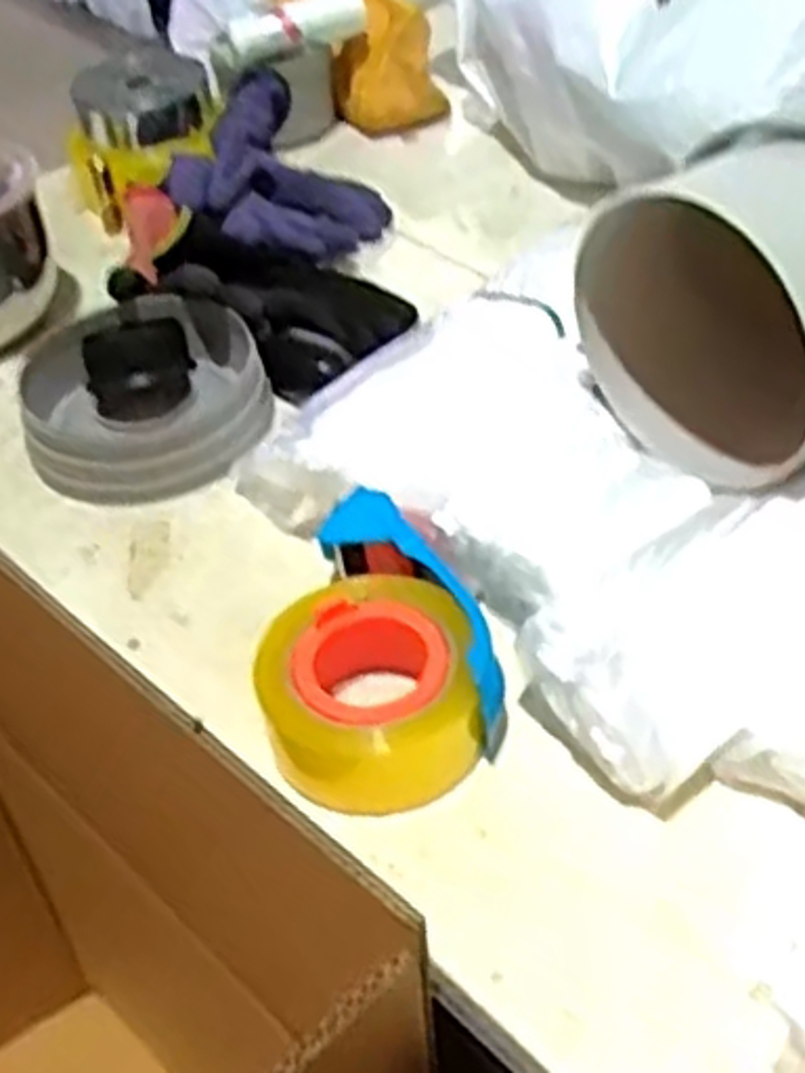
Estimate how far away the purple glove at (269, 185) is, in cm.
95.9
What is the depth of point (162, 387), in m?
0.79
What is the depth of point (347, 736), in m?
0.59
